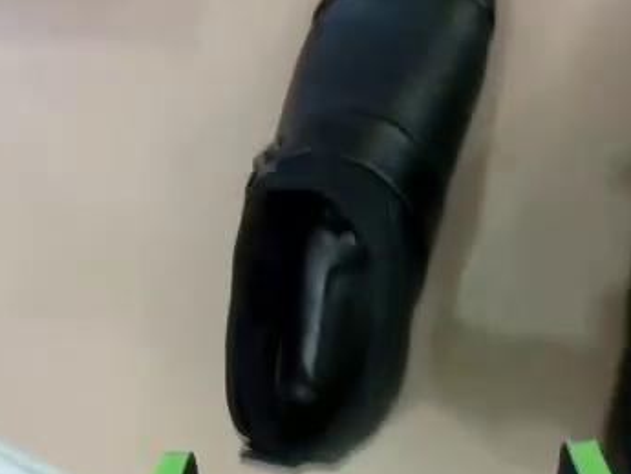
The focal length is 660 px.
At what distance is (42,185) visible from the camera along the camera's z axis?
403mm

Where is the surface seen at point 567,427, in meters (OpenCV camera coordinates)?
(0.120, 0.091, 0.293)

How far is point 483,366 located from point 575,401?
48mm

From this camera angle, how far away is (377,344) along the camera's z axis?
0.24 metres

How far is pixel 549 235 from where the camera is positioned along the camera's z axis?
29.4 centimetres

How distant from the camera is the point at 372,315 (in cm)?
24.2

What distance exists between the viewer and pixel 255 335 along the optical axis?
264 millimetres

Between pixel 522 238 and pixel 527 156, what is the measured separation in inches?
1.53

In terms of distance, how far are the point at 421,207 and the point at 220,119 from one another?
0.486 ft

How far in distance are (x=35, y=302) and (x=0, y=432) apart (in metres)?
0.11

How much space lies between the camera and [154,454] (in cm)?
38.0

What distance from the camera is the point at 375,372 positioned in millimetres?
242

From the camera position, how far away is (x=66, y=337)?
401 mm

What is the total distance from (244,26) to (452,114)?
0.462ft

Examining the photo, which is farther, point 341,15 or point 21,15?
point 21,15

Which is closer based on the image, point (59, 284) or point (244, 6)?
point (244, 6)

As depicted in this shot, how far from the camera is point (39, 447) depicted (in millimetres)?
418

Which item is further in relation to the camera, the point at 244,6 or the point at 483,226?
the point at 244,6

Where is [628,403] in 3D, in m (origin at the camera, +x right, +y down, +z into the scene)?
(0.111, 0.059, 0.213)

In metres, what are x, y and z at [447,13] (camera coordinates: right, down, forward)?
(0.055, -0.095, 0.268)

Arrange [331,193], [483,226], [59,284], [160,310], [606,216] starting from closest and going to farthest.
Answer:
[331,193] → [606,216] → [483,226] → [160,310] → [59,284]

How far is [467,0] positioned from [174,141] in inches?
7.06

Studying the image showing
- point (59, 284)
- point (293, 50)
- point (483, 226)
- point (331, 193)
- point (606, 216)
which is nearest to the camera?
point (331, 193)
